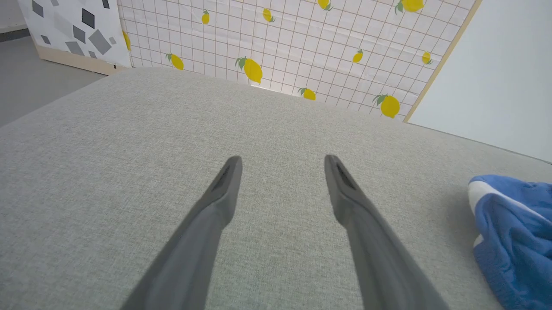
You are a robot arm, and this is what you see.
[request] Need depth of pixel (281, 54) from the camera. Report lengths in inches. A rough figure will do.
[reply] 32
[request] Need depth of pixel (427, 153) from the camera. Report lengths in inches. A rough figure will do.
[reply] 12
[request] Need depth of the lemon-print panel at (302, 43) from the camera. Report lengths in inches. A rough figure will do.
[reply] 31
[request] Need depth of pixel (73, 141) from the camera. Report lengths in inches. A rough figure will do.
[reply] 8
